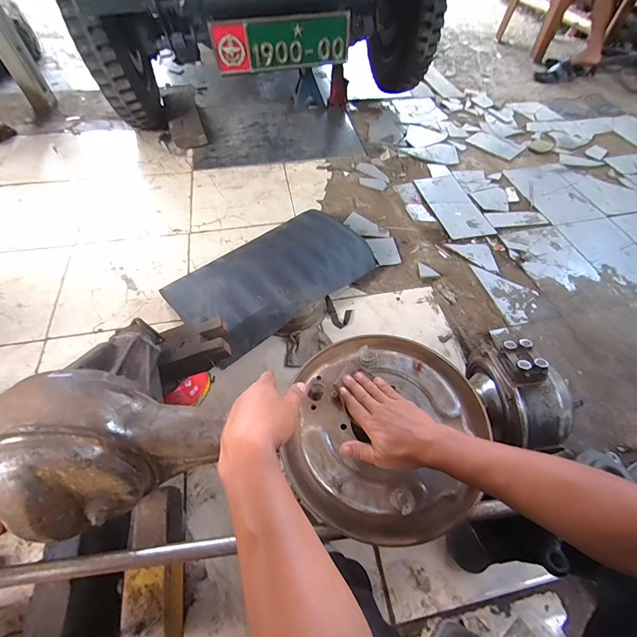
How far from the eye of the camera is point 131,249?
116.0 centimetres

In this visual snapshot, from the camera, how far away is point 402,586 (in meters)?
0.647

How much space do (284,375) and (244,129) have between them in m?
1.317

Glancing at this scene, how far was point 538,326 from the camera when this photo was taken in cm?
98.8

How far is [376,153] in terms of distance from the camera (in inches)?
60.00

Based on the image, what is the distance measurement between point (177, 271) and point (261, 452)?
3.198 feet

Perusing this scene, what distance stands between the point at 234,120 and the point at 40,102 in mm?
917

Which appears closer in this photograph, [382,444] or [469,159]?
[382,444]

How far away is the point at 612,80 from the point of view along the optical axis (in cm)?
190.9

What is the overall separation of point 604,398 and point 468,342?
362mm

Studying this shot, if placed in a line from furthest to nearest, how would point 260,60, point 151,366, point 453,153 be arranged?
1. point 453,153
2. point 260,60
3. point 151,366

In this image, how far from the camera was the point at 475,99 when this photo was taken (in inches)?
73.77

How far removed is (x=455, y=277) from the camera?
1.115 meters

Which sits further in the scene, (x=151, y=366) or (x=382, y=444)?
(x=151, y=366)

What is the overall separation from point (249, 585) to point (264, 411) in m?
0.134

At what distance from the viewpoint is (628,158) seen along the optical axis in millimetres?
1534

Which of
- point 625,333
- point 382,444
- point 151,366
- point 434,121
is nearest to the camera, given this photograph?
point 382,444

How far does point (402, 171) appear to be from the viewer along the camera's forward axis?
146.8 cm

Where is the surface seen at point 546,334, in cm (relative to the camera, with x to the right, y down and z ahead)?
(68.8, 4.9, 97.3)

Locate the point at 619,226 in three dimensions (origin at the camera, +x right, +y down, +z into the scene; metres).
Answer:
(1.174, -0.357, 1.268)

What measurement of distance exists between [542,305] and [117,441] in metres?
1.173

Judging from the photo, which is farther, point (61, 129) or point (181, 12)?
point (61, 129)

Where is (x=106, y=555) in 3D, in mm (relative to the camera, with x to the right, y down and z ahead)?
(-265, 297, 403)
